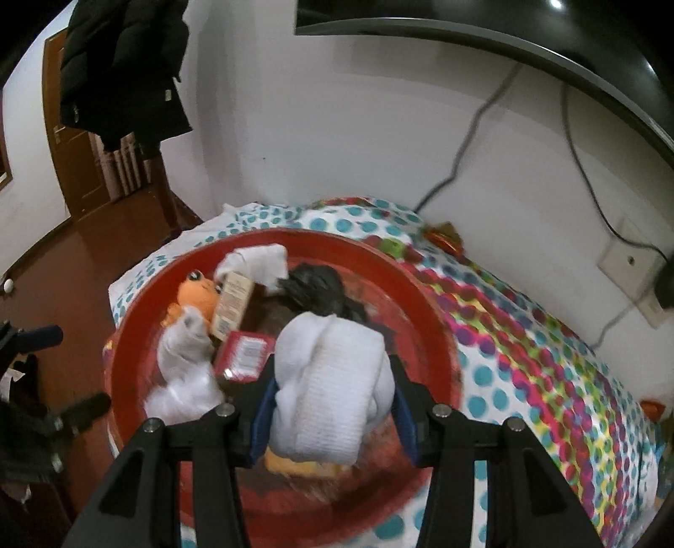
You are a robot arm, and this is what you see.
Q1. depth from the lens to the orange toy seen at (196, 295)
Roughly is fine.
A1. 23 cm.

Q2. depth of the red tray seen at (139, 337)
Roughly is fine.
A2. 22 cm.

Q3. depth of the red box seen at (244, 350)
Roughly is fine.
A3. 19 cm.

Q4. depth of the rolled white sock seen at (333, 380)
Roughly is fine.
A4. 8 cm.

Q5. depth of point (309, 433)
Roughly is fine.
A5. 8 cm.

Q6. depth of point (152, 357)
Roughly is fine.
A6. 22 cm.

